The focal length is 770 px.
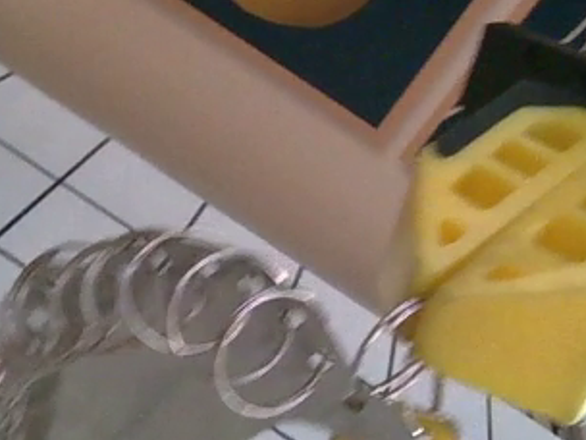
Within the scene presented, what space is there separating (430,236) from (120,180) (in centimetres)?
50.4

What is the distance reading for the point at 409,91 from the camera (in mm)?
677

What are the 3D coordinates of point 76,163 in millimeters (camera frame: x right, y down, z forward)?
(-173, -45, 598)

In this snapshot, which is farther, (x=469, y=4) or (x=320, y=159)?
(x=320, y=159)

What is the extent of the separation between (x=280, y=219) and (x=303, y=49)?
0.17m

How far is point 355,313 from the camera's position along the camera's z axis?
0.66m

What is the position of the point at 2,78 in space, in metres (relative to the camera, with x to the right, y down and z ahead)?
(-0.244, -0.119, 0.628)

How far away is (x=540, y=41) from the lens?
19.0 cm

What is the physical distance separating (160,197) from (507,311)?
20.44 inches

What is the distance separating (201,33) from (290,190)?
0.17 metres

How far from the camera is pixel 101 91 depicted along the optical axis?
0.72 m

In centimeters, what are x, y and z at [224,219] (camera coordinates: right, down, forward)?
(-6.0, -0.1, 65.9)

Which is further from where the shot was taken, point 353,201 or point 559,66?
point 353,201

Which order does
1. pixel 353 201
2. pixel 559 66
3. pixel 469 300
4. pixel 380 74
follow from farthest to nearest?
1. pixel 353 201
2. pixel 380 74
3. pixel 559 66
4. pixel 469 300

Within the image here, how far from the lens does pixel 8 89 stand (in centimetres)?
61.9

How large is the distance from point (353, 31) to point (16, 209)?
32.2cm

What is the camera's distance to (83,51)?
27.88 inches

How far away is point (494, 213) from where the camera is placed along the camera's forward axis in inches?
5.58

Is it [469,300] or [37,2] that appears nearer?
[469,300]

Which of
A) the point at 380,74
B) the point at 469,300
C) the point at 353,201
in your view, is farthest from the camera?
the point at 353,201

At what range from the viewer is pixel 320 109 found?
2.280 feet

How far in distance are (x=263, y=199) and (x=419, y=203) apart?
59.8 centimetres

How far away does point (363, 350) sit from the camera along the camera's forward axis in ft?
1.87
